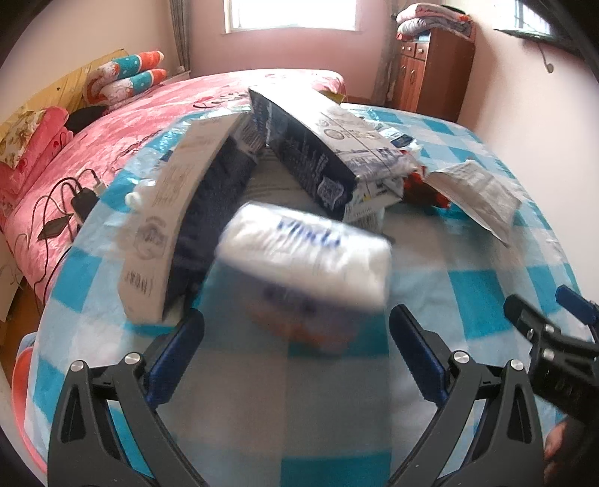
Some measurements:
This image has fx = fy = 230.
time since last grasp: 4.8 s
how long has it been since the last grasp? 4.8 s
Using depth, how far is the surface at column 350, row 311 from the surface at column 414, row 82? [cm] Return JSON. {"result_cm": 170.2}
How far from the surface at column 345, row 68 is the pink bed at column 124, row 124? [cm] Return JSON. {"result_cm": 211.2}
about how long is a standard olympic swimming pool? an olympic swimming pool is 50 meters long.
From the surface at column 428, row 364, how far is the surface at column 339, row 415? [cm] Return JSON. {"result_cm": 5.4}
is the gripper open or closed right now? it's open
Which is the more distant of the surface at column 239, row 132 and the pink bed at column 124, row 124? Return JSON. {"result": "pink bed at column 124, row 124"}
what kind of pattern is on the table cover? it has a blue and white checkered pattern.
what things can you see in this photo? boxes, a checkered table cover, a bed, rolled blankets, cables, a wooden cabinet, a window, gripper fingers
